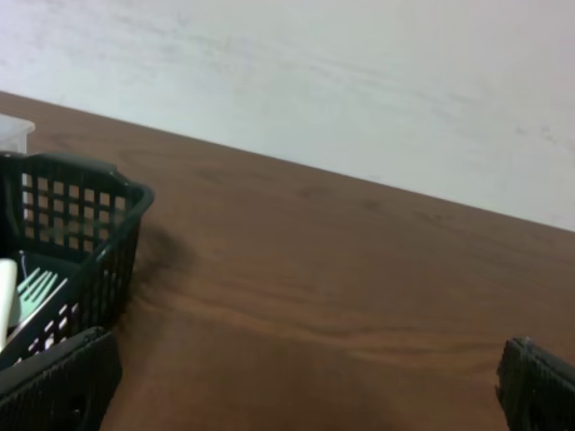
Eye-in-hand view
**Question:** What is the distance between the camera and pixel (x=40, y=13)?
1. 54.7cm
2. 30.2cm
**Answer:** 1

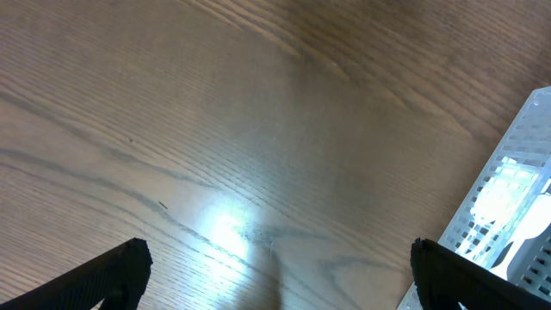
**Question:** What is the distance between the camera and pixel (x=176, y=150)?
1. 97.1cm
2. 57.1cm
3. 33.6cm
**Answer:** 3

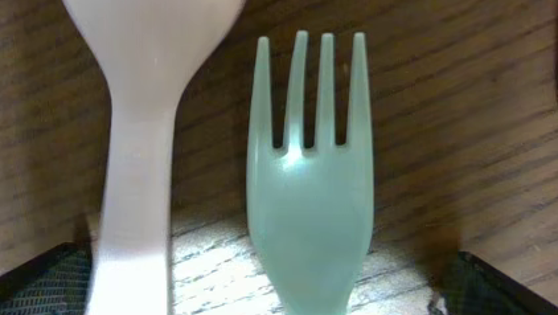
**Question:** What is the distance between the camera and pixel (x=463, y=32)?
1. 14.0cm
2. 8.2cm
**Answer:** 2

